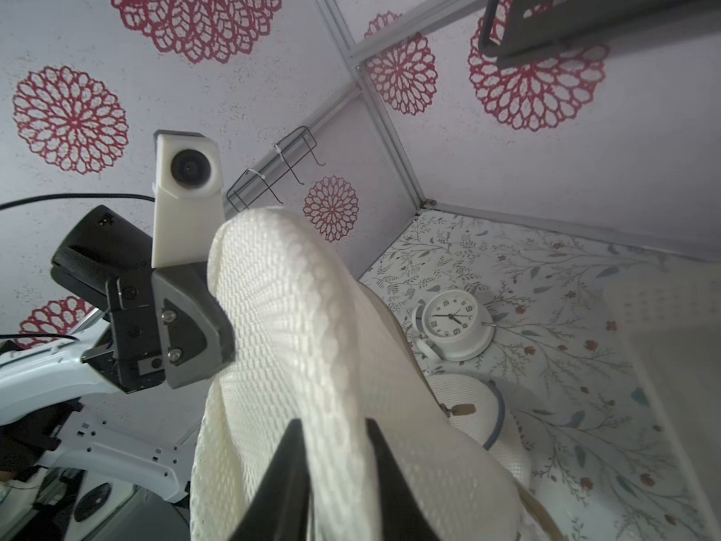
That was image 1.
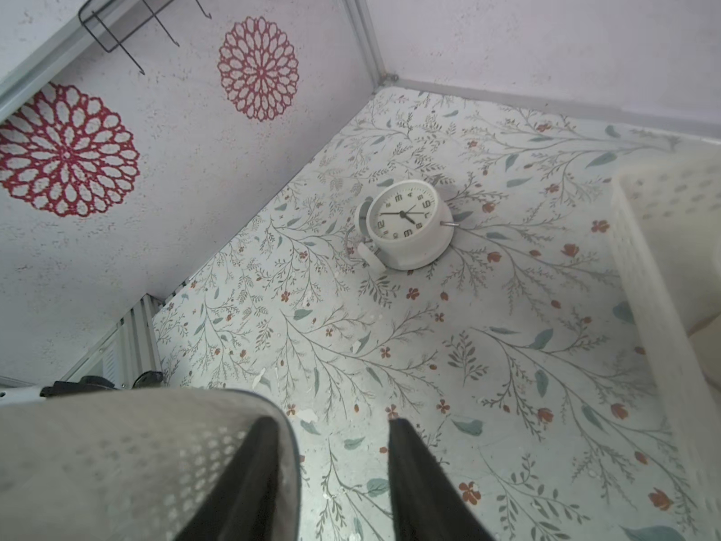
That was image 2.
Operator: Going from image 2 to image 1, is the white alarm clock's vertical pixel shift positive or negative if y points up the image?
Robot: negative
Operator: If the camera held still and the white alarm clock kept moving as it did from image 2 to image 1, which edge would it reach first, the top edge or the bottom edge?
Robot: the bottom edge
